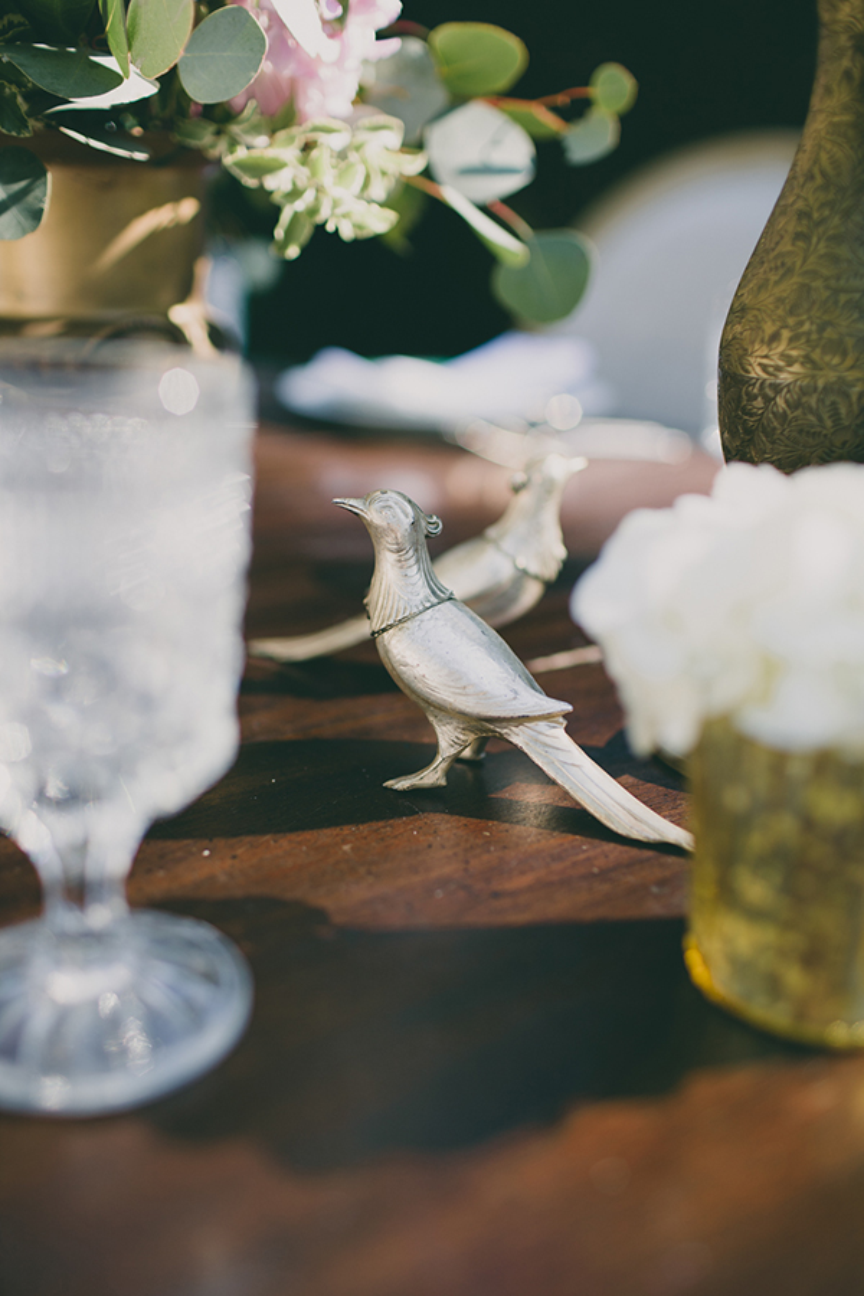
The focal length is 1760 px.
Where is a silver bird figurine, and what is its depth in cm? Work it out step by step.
Position in the image: (473, 673)
Edge pixels: (334, 500), (686, 848)
Apparent size = √((686 − 334)² + (848 − 500)²) = 495 px
True size ≈ 13.1 cm
Distance from the camera = focal length × true size ÷ apparent size = 1760 × 13.1 ÷ 495 = 46.6 cm
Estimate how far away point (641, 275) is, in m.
1.432
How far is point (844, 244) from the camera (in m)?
0.488
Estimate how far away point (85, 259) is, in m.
0.608
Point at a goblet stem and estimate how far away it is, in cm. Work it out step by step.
Position in the image: (87, 880)
Edge pixels: (49, 930), (136, 821)
Apparent size = √((136 − 49)² + (930 − 821)²) = 139 px
True size ≈ 3.1 cm
Distance from the camera = focal length × true size ÷ apparent size = 1760 × 3.1 ÷ 139 = 39.3 cm
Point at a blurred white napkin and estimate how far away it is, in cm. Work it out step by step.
Position in the image: (448, 383)
Edge pixels: (278, 395), (598, 378)
Apparent size = √((598 − 278)² + (395 − 378)²) = 320 px
True size ≈ 19.0 cm
Distance from the camera = focal length × true size ÷ apparent size = 1760 × 19.0 ÷ 320 = 104.5 cm
